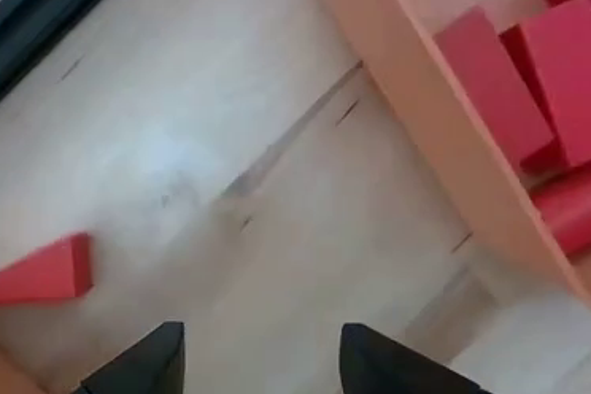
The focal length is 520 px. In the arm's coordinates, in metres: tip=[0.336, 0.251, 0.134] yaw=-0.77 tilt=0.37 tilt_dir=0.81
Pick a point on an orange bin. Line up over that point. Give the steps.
Orange bin: pixel (393, 3)
Where the gripper would land: (243, 304)
Offset right in the image ~ 0.043 m
Offset up in the image ~ 0.097 m
Image right, in the arm's axes = (cos(yaw), sin(yaw)) = (cos(-0.77), sin(-0.77)) = (0.718, -0.696)
Image up, in the arm's axes = (-sin(yaw), cos(yaw)) = (0.696, 0.718)
Move = offset right * image right + offset up * image up = 0.043 * (0.718, -0.696) + 0.097 * (0.696, 0.718) = (0.098, 0.040) m
Goal = tip + move = (0.336, 0.251) + (0.098, 0.040) = (0.434, 0.291) m
Distance to move = sqrt(0.098**2 + 0.040**2) = 0.106 m
Lined up already (within 0.02 m)? 0.106 >= 0.02, so no
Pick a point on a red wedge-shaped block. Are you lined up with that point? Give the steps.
Red wedge-shaped block: pixel (46, 277)
Where the gripper would land: (243, 304)
Offset right in the image ~ -0.077 m
Offset up in the image ~ 0.013 m
Image right, in the arm's axes = (cos(yaw), sin(yaw)) = (cos(-0.77), sin(-0.77)) = (0.718, -0.696)
Image up, in the arm's axes = (-sin(yaw), cos(yaw)) = (0.696, 0.718)
Move = offset right * image right + offset up * image up = -0.077 * (0.718, -0.696) + 0.013 * (0.696, 0.718) = (-0.046, 0.063) m
Goal = tip + move = (0.336, 0.251) + (-0.046, 0.063) = (0.290, 0.314) m
Distance to move = sqrt((-0.046)**2 + 0.063**2) = 0.078 m
Lined up (within 0.02 m)? 0.078 >= 0.02, so no
